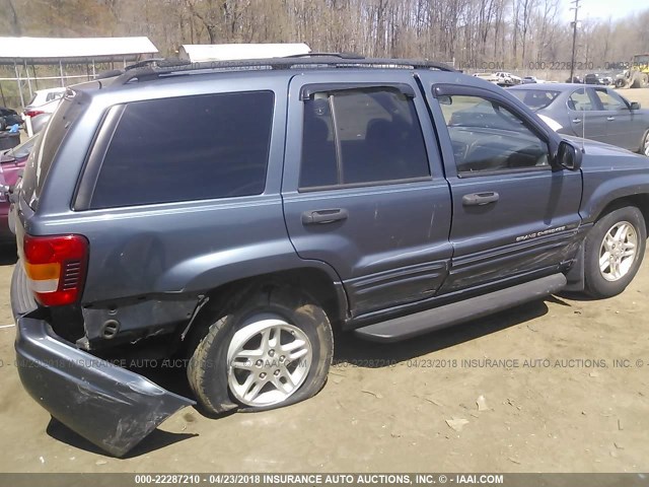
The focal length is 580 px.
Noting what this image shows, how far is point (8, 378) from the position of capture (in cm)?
378

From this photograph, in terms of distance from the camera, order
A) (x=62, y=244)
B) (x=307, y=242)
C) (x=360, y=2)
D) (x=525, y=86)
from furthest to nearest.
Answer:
(x=360, y=2) > (x=525, y=86) > (x=307, y=242) > (x=62, y=244)

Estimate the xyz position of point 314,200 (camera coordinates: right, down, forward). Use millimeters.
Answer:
(-53, -236, 3154)

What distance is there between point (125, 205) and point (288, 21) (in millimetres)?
41957

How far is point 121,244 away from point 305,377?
1386mm

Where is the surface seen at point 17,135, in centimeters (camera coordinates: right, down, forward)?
(-493, -173, 924)

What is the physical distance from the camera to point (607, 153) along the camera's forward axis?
4539 millimetres

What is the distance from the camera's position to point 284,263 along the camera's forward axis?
3064 mm

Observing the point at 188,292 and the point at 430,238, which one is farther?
the point at 430,238

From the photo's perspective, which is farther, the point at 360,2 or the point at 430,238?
the point at 360,2

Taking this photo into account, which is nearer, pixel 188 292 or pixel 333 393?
pixel 188 292

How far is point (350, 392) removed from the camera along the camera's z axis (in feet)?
11.8

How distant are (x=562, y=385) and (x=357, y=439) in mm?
1418

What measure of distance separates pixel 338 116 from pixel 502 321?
224 centimetres

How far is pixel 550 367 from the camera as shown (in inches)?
151

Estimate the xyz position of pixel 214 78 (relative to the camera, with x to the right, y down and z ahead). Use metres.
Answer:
(-0.58, -0.87, 3.03)

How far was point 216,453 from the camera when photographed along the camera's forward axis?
9.89 feet

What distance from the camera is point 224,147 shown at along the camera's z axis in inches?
118

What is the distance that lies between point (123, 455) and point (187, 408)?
1.83 ft

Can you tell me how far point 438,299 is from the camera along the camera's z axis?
3830 millimetres

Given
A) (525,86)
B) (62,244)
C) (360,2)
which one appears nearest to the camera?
(62,244)

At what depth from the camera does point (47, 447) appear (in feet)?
10.1

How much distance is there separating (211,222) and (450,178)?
1589 millimetres
